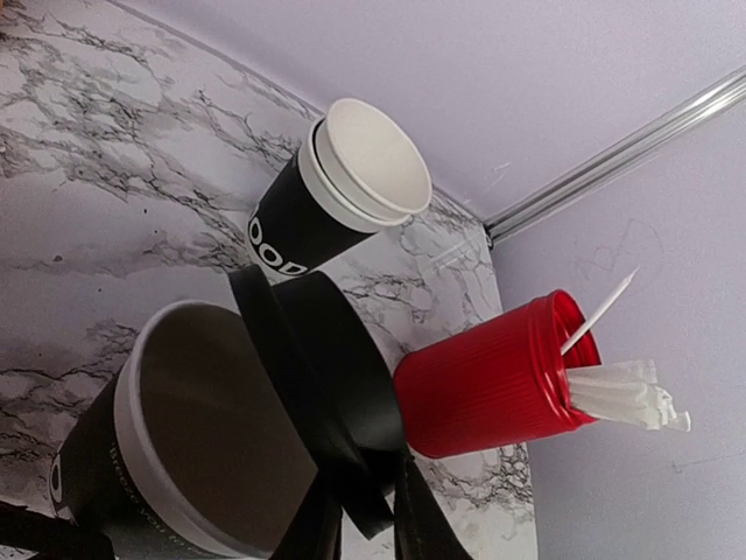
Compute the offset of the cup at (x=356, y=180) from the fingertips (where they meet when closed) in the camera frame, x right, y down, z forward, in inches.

-0.2, -4.0, 4.6

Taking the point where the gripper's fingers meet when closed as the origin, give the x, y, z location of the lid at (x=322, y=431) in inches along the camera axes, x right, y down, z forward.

-0.4, -0.8, -0.6

